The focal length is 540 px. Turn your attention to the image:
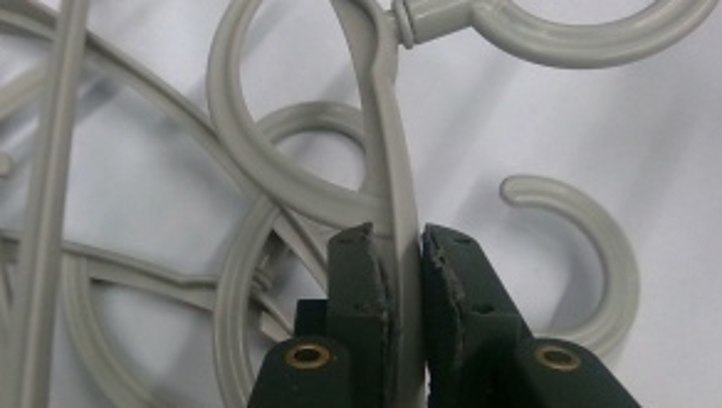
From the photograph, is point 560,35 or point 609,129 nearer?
point 560,35

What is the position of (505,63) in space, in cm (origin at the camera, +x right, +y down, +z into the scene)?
(6.3, -6.1, 23.8)

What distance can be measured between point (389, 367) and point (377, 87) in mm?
66

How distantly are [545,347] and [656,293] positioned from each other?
0.141 metres

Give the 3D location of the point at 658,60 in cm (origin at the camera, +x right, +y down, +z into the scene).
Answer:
(13.1, -6.3, 24.1)

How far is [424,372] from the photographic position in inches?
3.70

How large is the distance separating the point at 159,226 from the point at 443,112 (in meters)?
0.121

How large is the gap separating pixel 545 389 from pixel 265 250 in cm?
13.1

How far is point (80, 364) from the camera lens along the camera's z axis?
169 mm

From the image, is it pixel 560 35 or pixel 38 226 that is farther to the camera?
pixel 38 226

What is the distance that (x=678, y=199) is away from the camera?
20.8cm

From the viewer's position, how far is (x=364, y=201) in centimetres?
10.7

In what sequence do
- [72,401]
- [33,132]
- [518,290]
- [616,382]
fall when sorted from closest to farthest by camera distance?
[616,382] → [72,401] → [518,290] → [33,132]

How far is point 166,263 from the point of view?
0.617ft

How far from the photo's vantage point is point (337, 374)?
6.7cm

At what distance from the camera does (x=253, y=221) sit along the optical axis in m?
0.180

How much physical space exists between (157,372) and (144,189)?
70mm

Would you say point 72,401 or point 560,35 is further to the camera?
point 72,401

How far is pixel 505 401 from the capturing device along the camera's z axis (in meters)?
0.070

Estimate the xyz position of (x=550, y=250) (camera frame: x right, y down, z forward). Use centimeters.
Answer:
(6.9, 1.7, 19.6)

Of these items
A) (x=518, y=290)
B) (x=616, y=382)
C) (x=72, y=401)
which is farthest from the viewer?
(x=518, y=290)

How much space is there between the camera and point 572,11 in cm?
25.4

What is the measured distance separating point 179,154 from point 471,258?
0.496 feet
